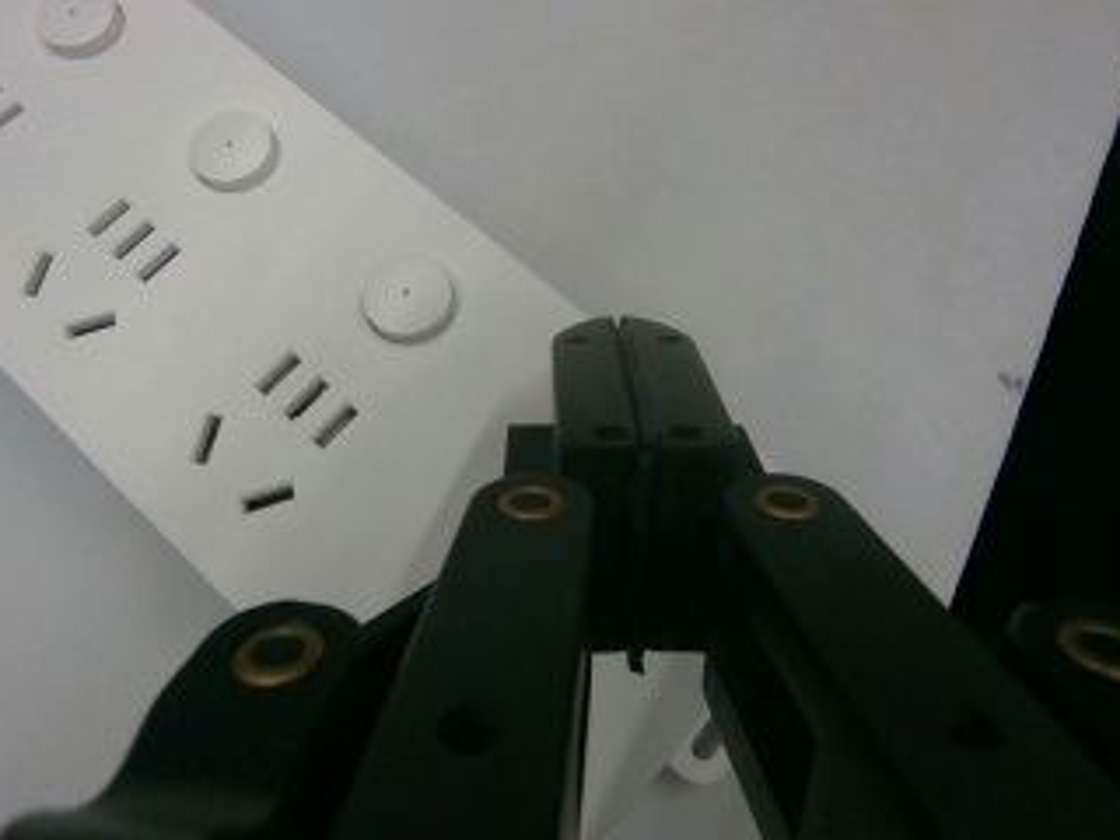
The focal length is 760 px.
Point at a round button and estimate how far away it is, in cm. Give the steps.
Position in the image: (411, 306)
Endpoints: (365, 299), (456, 299)
Span in pixels = 456 − 365 = 91 px
Real span ≈ 1.5 cm
Distance = focal length × real span / span in pixels = 760 × 1.5 / 91 = 12.5 cm
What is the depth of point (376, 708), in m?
0.07
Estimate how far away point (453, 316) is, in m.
0.12
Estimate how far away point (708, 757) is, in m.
0.12
